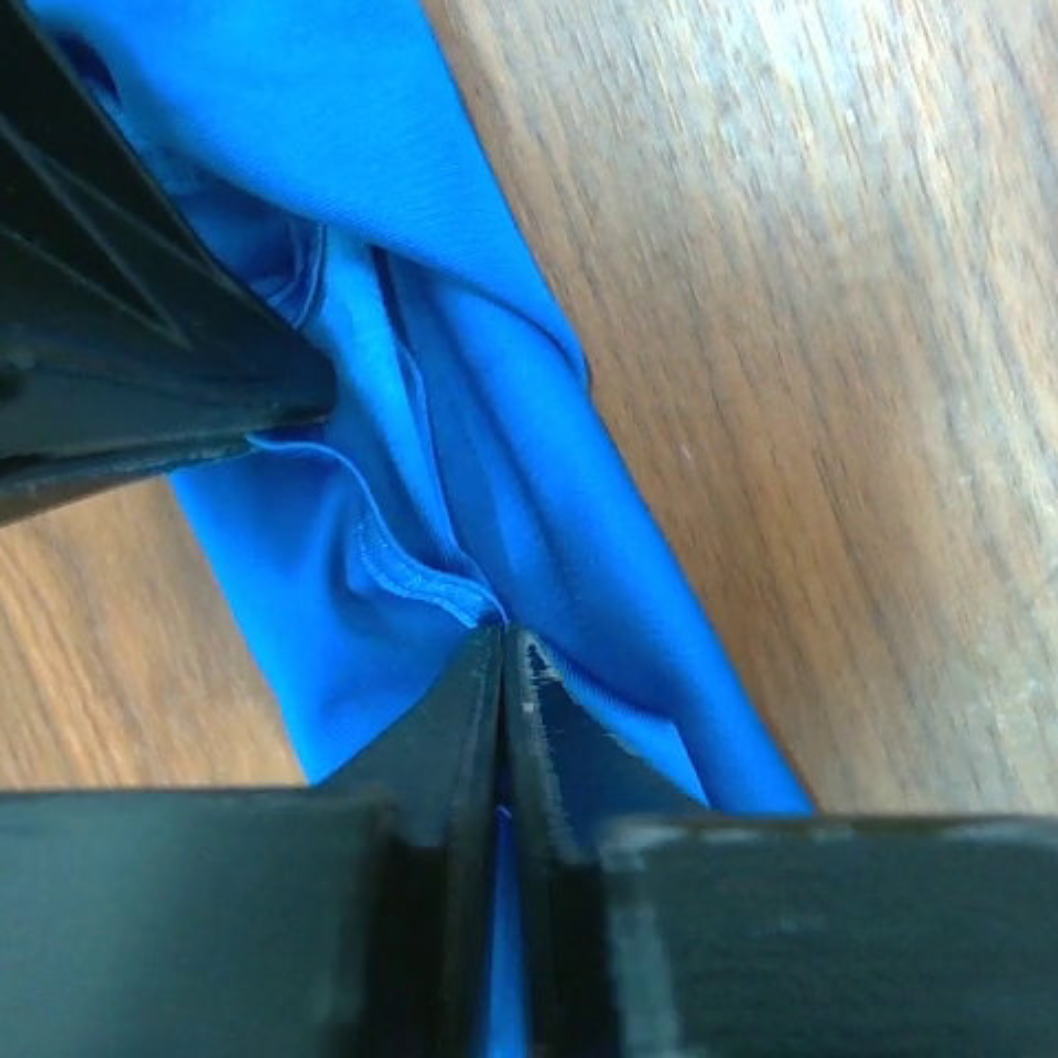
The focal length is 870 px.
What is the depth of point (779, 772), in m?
0.141
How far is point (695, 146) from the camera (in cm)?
13.2
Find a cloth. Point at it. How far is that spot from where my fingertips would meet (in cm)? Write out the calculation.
Where the fingertips would meet: at (503, 647), depth ≈ 14.9 cm
Cloth: at (461, 497), depth ≈ 14.7 cm
Forward = object depth - fingertip depth = 14.7 - 14.9 = -0.2 cm
Right of the fingertips ≈ -0.7 cm
Down from the fingertips ≈ -2.6 cm
Straight-line distance = sqrt(forward^2 + right^2 + down^2) = sqrt((-0.2)^2 + (-0.7)^2 + (-2.6)^2) = 2.7 cm
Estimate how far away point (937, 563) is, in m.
0.133
